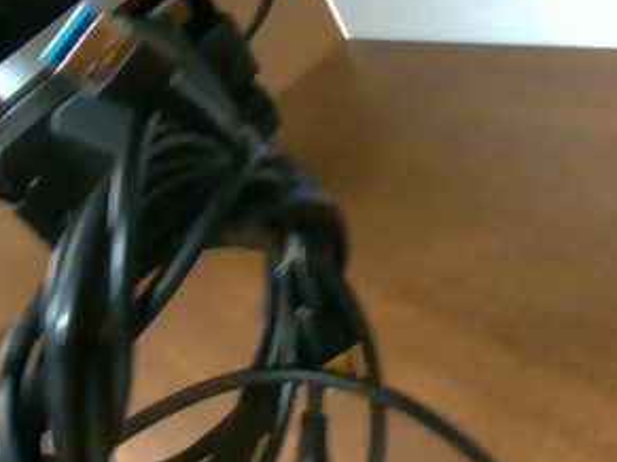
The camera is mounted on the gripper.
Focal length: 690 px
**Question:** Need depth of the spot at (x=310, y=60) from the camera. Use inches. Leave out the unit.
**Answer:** 46.7

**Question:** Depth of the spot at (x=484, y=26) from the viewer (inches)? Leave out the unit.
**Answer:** 37.3

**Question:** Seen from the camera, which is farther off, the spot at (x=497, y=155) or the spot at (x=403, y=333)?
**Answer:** spot at (x=497, y=155)

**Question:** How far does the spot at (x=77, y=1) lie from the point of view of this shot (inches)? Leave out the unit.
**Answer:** 8.2

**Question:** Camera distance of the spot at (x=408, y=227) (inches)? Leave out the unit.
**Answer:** 29.0

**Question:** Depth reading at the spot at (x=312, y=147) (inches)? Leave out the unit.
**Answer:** 38.1

